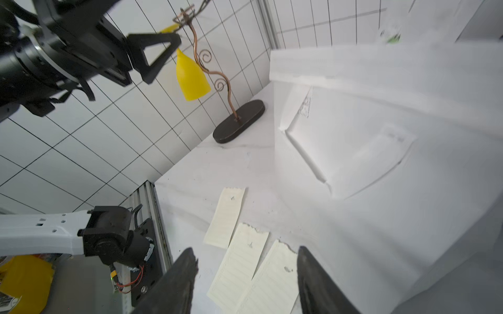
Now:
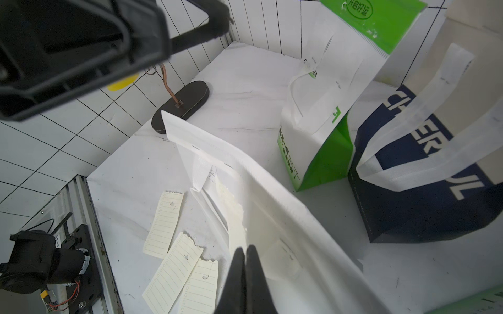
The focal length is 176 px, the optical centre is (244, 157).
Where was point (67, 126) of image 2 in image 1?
[149, 135]
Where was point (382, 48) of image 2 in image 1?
out of view
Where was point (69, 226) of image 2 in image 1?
[137, 219]
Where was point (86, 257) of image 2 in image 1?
[151, 245]
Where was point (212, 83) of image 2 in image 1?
[267, 101]
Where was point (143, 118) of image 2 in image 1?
[203, 135]
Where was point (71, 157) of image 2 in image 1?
[146, 163]
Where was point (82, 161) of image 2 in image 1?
[153, 168]
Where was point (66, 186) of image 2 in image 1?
[137, 189]
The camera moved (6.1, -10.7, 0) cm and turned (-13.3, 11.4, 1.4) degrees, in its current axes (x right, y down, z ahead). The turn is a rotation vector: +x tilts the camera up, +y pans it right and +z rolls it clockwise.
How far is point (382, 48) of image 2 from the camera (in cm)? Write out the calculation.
Same point in image 1: out of view, so can't triangulate
Depth ≈ 14.6 cm
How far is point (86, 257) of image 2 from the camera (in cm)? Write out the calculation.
Same point in image 1: (151, 245)
Lens distortion: small, but non-square pixels can throw off triangulation
Depth ≈ 39.8 cm
